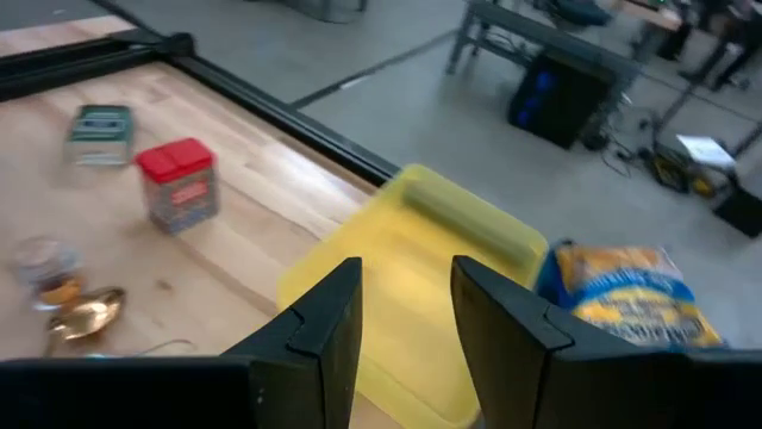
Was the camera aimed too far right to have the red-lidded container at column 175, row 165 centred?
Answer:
yes
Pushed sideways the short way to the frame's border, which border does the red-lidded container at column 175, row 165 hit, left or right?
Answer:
left
